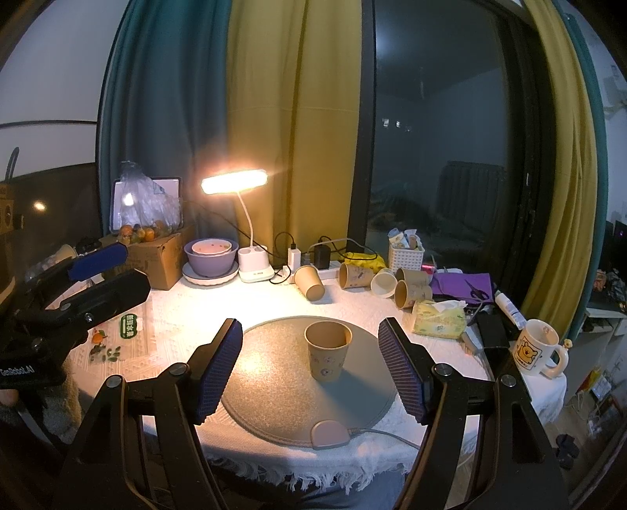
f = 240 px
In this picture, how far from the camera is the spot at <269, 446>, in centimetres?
24.4 cm

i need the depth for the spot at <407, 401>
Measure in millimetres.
75 mm

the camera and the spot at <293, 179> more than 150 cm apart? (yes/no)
no

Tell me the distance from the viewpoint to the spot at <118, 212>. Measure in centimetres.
55.3 cm

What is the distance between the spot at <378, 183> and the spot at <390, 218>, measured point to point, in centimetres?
13.7 cm

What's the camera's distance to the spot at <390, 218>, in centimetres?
82.0 cm

